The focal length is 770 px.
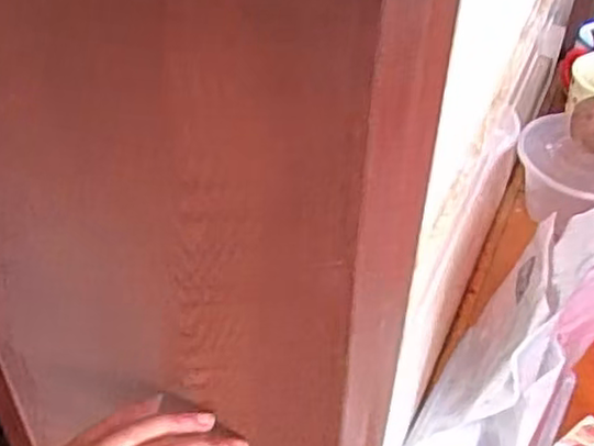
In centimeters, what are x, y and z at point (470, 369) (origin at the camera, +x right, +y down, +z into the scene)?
(15.6, 13.1, 68.9)

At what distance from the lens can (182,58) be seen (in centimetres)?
30.1

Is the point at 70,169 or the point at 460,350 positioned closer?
the point at 70,169

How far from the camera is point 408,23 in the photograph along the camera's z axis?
27.7 centimetres

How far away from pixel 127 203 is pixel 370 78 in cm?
16.9

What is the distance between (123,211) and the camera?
0.386 metres

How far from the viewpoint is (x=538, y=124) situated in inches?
34.28

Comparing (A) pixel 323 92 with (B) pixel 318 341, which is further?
(B) pixel 318 341

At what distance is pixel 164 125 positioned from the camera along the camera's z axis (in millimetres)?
328

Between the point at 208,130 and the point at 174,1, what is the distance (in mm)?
53

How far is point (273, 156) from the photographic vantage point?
0.303 meters

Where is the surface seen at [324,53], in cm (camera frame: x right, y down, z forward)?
(0.9, -5.8, 26.3)

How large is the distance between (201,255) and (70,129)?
84mm

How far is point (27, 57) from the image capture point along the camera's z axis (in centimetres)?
33.0

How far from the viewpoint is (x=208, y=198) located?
338 mm

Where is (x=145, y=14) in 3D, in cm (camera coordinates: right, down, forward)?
(-5.8, -8.0, 29.7)

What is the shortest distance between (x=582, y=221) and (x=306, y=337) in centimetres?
32.4

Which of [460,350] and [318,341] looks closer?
[318,341]

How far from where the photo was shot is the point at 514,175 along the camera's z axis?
92.5 centimetres

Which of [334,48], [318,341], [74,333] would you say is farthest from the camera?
[74,333]

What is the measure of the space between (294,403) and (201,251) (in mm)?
100

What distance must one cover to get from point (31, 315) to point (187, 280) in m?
0.147

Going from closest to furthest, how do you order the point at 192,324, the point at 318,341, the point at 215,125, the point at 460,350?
1. the point at 215,125
2. the point at 318,341
3. the point at 192,324
4. the point at 460,350
